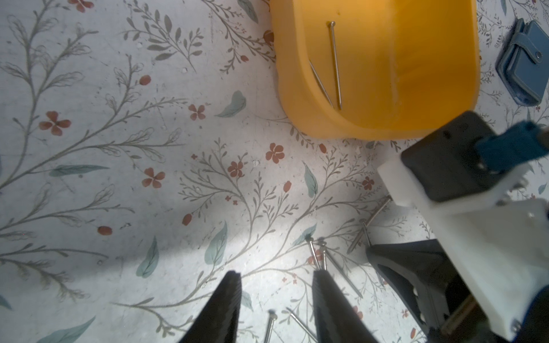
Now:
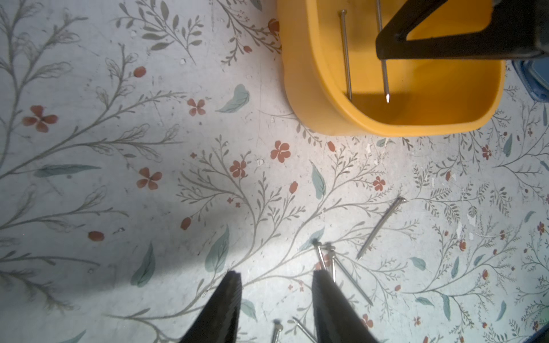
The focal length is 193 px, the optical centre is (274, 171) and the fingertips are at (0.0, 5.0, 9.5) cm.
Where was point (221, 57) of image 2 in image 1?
[219, 66]
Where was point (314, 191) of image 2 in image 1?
[307, 190]
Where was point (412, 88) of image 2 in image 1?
[399, 94]
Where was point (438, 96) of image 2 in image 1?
[422, 102]
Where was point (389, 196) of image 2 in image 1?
[378, 195]
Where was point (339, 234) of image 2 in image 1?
[331, 230]
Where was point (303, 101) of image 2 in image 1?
[295, 106]
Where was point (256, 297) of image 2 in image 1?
[252, 288]
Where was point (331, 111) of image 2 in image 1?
[321, 116]
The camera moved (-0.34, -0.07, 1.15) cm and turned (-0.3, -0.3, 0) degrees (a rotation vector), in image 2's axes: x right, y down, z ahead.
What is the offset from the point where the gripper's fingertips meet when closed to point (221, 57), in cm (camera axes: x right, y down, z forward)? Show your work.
Match in image 1: (219, 66)
Lens distortion: small
Without the rotation = (219, 66) rotated by (0.3, 0.3, 0) degrees = (220, 65)
Parallax in y = 65 - 57 = 8 px, too small to triangulate
Depth: about 14.0 cm
Right of the camera: about -3.9 cm
Down from the camera: about -7.8 cm
From the fingertips = (right, down, depth) - fingertips = (-3.9, -7.8, 14.0) - (0.0, 5.0, 9.5) = (-3.9, -12.8, 4.5) cm
Would closing now pinch that exact spot? no
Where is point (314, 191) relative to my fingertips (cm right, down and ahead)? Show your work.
Match in image 1: (307, 190)
Lens distortion: small
Without the rotation = (307, 190) rotated by (0.3, 0.3, 0) degrees = (308, 189)
Parallax in x = 308 - 314 = -6 px, too small to triangulate
Depth: about 16.3 cm
Right of the camera = (x - centre x) * depth / focal length = (314 - 274) * 16.3 / 193 = 3.4 cm
Down from the camera = (y - centre y) * depth / focal length = (191 - 171) * 16.3 / 193 = 1.7 cm
From the fingertips = (right, down, depth) - fingertips = (3.4, 1.7, 16.3) - (0.0, 5.0, 9.5) = (3.4, -3.3, 6.8) cm
Would closing now pinch that exact spot? no
